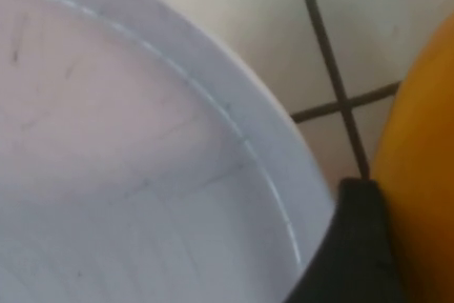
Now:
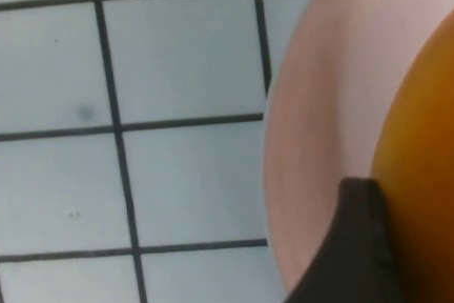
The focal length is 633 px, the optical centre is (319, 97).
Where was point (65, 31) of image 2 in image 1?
out of view
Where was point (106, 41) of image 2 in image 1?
out of view
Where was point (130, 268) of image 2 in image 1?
out of view
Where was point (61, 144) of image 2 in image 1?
out of view
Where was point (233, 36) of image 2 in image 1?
out of view
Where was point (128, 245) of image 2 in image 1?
out of view
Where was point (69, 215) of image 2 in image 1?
out of view
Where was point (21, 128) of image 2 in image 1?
out of view
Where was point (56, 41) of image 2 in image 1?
out of view
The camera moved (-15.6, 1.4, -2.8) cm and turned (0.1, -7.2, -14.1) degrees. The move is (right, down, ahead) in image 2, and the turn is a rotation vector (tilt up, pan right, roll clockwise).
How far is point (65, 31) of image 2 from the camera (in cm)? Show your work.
In image 1: out of view, so can't triangulate
Depth ≈ 19.7 cm
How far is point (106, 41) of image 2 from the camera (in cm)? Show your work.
In image 1: out of view, so can't triangulate
Depth ≈ 19.6 cm
